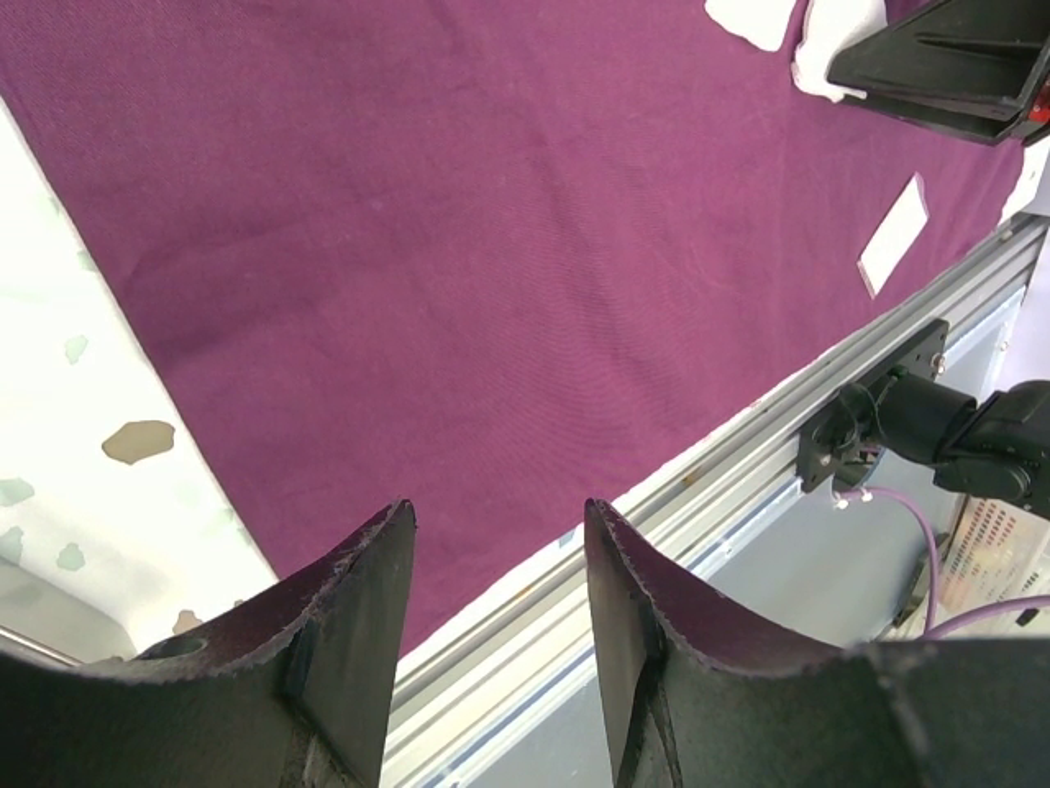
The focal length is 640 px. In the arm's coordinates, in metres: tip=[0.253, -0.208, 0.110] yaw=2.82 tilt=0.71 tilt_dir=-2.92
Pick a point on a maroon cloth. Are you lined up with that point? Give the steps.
Maroon cloth: at (456, 255)
Going straight down, the gripper lands at: (338, 359)
Gap right in the image ≈ 0.048 m
Gap up in the image ≈ 0.028 m
Image right, in the arm's axes = (cos(yaw), sin(yaw)) = (cos(2.82), sin(2.82)) = (-0.949, 0.316)
Image up, in the arm's axes = (-sin(yaw), cos(yaw)) = (-0.316, -0.949)
Move = gap right × image right + gap up × image up = 0.048 × (-0.949, 0.316) + 0.028 × (-0.316, -0.949) = (-0.054, -0.011) m
Target = tip + move = (0.253, -0.208) + (-0.054, -0.011) = (0.199, -0.219) m
Length of the move = √((-0.054)² + (-0.011)²) = 0.055 m
Lined up (within 0.02 m)? 0.055 ≥ 0.02, so no
